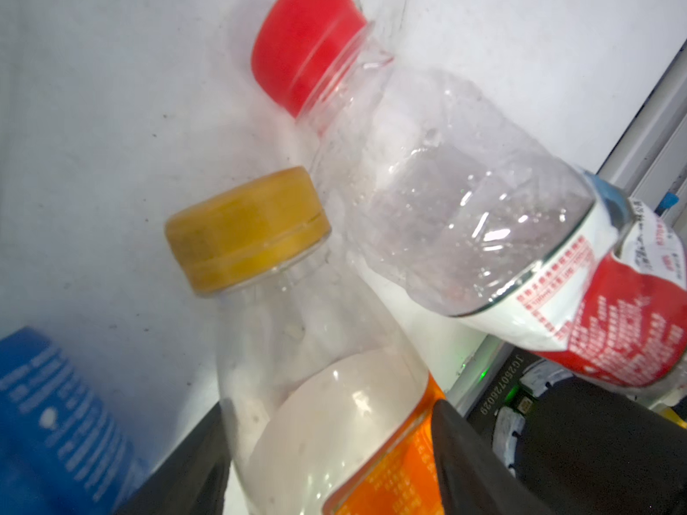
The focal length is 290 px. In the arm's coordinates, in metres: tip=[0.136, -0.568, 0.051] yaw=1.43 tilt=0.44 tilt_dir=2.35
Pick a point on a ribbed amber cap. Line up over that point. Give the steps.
Ribbed amber cap: pixel (237, 235)
Going straight down, the gripper lands at: (312, 371)
Error right in the image ≈ -0.026 m
Error up in the image ≈ 0.057 m
Image right, in the arm's axes = (cos(yaw), sin(yaw)) = (cos(1.43), sin(1.43)) = (0.140, 0.990)
Image up, in the arm's axes = (-sin(yaw), cos(yaw)) = (-0.990, 0.140)
Move = error right * image right + error up * image up = -0.026 * (0.140, 0.990) + 0.057 * (-0.990, 0.140) = (-0.060, -0.018) m
New position = tip + move = (0.136, -0.568) + (-0.060, -0.018) = (0.076, -0.586) m
Length of the move = sqrt((-0.060)^2 + (-0.018)^2) = 0.063 m
Lined up already (within 0.02 m)? 0.063 >= 0.02, so no
